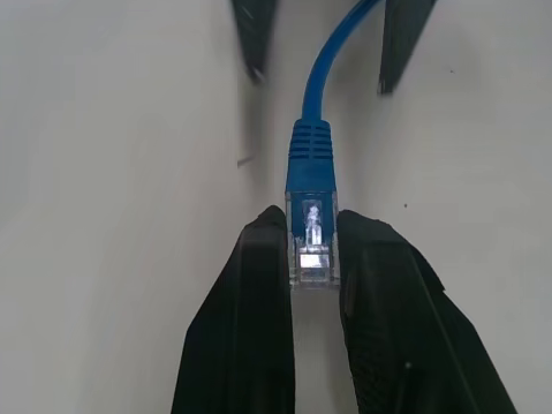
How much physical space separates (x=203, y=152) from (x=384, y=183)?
0.063m

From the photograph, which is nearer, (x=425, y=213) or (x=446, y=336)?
(x=446, y=336)

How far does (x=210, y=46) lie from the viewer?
0.591 ft

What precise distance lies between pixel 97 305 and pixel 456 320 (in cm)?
10.9

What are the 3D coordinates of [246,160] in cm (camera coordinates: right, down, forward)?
(-1.0, -1.6, 15.4)

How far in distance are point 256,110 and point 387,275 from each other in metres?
0.104

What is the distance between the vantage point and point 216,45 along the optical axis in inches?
7.05

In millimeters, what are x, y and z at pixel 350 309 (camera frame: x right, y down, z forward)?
(13, 18, 81)

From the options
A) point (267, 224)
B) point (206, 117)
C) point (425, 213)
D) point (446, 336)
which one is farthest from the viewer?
point (206, 117)

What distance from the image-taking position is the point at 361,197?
141 millimetres

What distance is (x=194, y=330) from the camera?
67 millimetres

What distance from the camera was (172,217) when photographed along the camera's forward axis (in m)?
0.150

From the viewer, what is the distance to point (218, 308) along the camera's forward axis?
0.227ft

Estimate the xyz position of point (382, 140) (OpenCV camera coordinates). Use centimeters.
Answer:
(3.4, -2.2, 14.7)

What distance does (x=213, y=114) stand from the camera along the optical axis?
0.545 feet

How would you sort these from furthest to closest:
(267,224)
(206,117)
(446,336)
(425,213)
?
(206,117), (425,213), (267,224), (446,336)

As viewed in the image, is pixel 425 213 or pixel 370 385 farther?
pixel 425 213

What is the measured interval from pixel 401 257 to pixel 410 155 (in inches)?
2.97

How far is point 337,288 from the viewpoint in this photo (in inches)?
3.61

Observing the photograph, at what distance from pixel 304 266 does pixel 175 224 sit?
0.226 feet

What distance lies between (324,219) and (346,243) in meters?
0.011

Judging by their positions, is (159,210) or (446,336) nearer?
(446,336)

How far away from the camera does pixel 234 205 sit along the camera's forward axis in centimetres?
14.8
